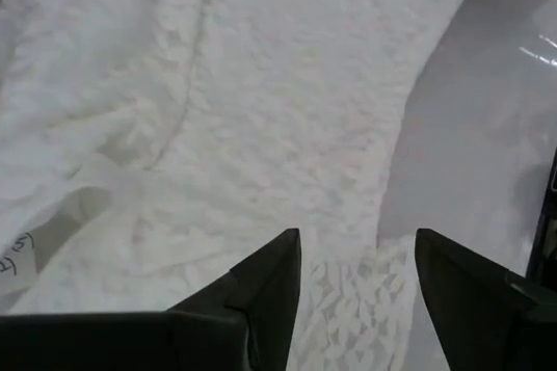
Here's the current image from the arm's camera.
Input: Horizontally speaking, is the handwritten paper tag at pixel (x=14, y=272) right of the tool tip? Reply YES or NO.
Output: NO
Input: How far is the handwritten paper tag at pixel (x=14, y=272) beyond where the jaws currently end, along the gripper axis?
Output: 11.0cm
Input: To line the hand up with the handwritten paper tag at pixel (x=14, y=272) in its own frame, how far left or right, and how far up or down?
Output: left 23.9cm, down 8.6cm
